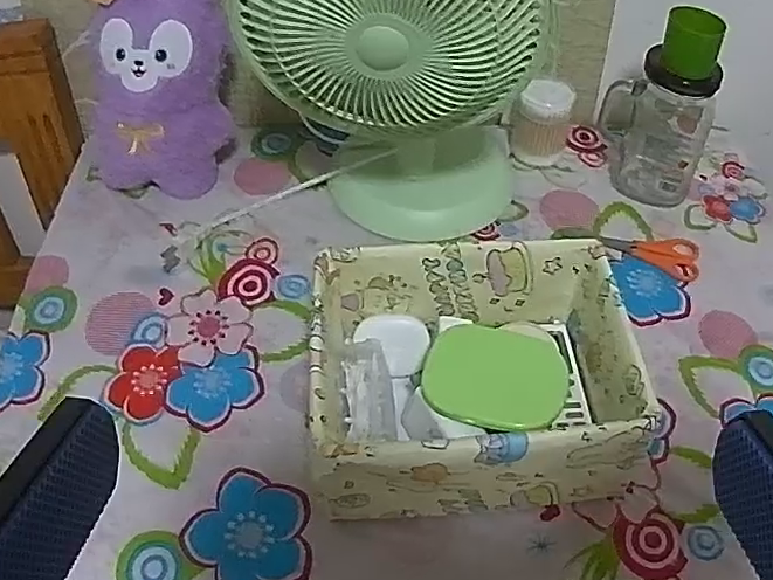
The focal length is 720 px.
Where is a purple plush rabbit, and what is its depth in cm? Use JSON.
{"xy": [154, 75], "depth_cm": 59.3}
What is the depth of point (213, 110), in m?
0.634
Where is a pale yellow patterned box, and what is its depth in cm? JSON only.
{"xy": [482, 461], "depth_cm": 37.0}
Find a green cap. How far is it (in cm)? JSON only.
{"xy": [694, 42], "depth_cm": 56.0}
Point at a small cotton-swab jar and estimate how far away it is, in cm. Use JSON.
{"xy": [540, 125], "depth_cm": 67.5}
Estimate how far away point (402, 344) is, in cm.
49.6
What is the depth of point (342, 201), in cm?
65.2
